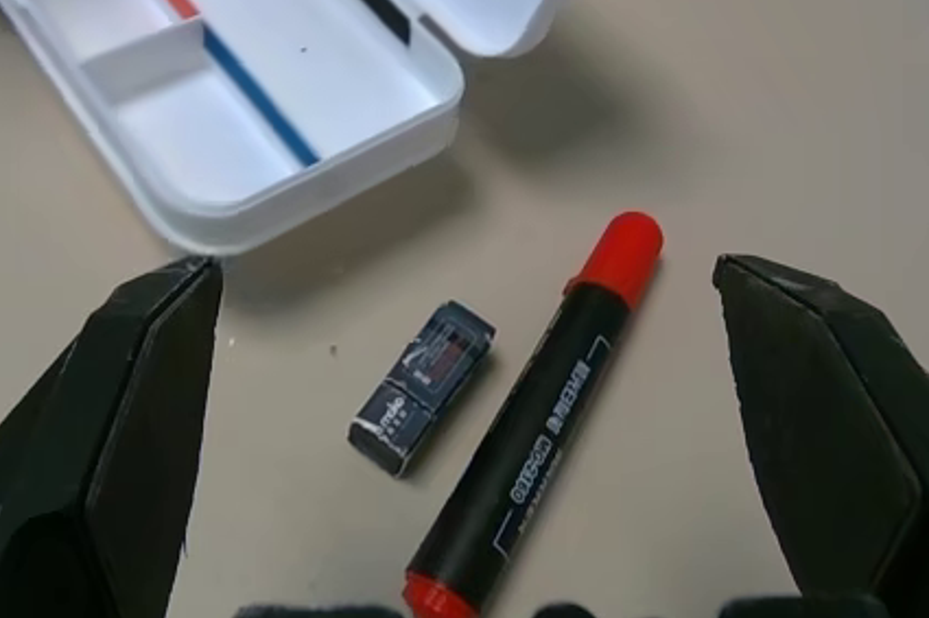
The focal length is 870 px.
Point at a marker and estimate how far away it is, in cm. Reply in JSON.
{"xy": [460, 564], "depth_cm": 18.2}
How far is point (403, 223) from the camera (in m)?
0.25
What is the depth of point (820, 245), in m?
0.26
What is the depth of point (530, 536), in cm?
20.3
